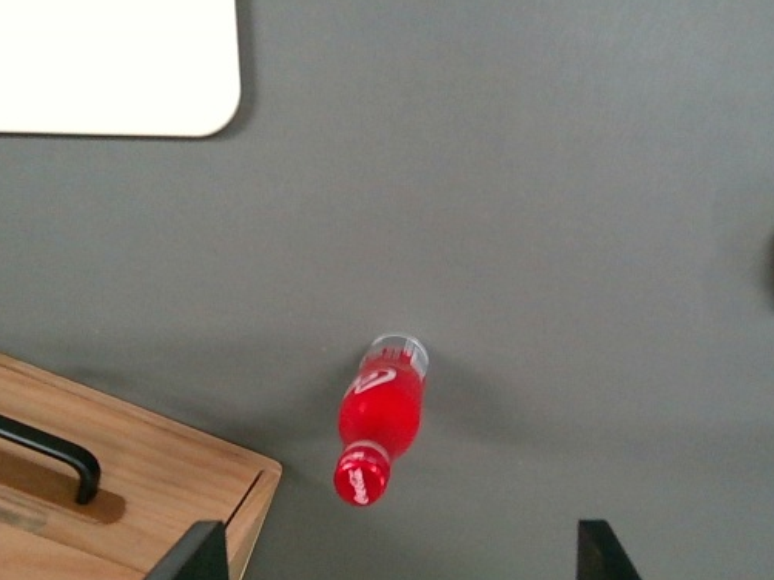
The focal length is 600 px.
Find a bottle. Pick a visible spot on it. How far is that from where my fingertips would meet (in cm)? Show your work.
Where the fingertips would meet: at (395, 532), depth ≈ 15.5 cm
Bottle: at (383, 400), depth ≈ 37.0 cm
Ahead = object depth − fingertip depth = 37.0 − 15.5 = 21.5 cm
Right of the fingertips ≈ -2.1 cm
Down from the fingertips ≈ -0.8 cm
Total distance = √(ahead² + right² + down²) = √(21.5² + (-2.1)² + (-0.8)²) = 21.6 cm
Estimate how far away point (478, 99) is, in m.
0.428
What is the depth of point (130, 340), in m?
0.485
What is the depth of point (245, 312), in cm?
47.7
